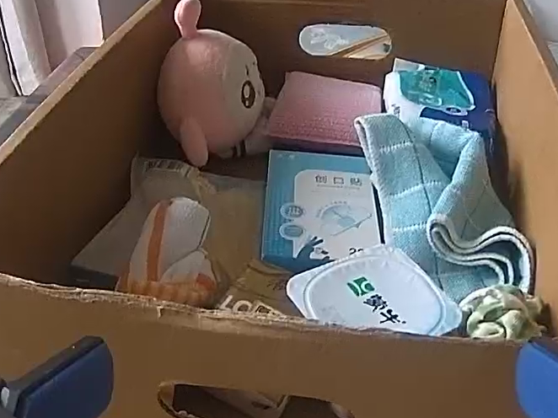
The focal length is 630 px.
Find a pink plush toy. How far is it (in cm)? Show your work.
Pixel: (208, 99)
Edges: (174, 8), (238, 156)
Apparent size = √((238 − 174)² + (156 − 8)²) = 161 px
Physical size ≈ 11.4 cm
Depth = focal length × physical size / apparent size = 630 × 11.4 / 161 = 44.6 cm
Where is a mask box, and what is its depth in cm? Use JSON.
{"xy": [318, 211], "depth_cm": 38.0}
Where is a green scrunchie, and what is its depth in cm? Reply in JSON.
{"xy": [504, 310], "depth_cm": 25.5}
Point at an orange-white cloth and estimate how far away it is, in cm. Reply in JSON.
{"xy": [173, 245], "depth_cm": 31.3}
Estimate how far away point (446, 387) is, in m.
0.21
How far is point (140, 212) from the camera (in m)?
0.36
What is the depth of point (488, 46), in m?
0.50
